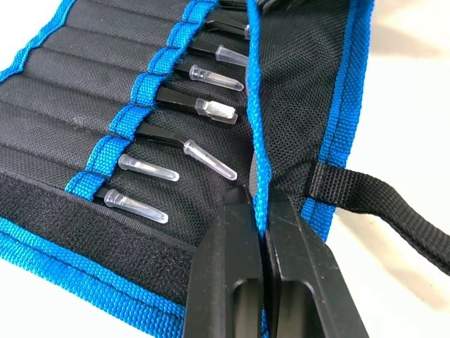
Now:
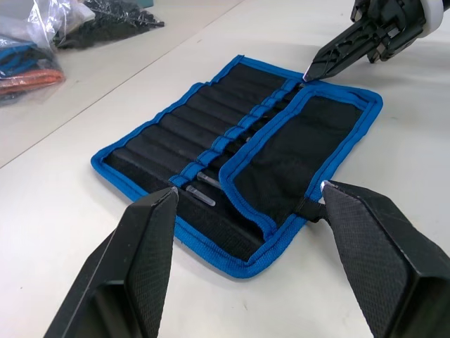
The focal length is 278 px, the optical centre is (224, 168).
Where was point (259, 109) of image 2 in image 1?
[198, 7]
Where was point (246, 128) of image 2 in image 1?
[183, 48]
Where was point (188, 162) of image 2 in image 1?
[96, 138]
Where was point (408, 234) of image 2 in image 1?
on the gripper
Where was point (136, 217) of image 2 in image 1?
on the gripper
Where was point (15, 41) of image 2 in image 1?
out of view
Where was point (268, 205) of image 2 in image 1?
hidden
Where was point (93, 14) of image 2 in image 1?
out of view
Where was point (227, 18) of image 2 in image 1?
out of view
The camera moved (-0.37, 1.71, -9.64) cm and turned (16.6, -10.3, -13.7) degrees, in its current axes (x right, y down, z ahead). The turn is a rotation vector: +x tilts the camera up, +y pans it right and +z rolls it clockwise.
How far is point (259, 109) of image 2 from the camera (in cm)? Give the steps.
In image 1: (198, 7)
Lens distortion: small
Corrected for the turn = (198, 7) rotated by (-16.6, 10.3, 13.7) degrees = (274, 104)
Shift in x = 274 - 259 = 15 px
Pixels from centre = 274 - 224 = 50 px
Depth = (focal length × move right - pixels from centre × move ahead) / shift = (278 × (-0.37) - 50 × (-9.64)) / 15 = (-102.86 - (-482)) / 15 = 379.14 / 15 = 25.3 cm
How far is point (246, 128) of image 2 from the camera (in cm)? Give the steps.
In image 1: (183, 48)
Lens distortion: small
Corrected for the turn = (183, 48) rotated by (-16.6, 10.3, 13.7) degrees = (252, 135)
Shift in y = 135 - 128 = 7 px, too small to triangulate
Estimated depth ≈ 24.3 cm
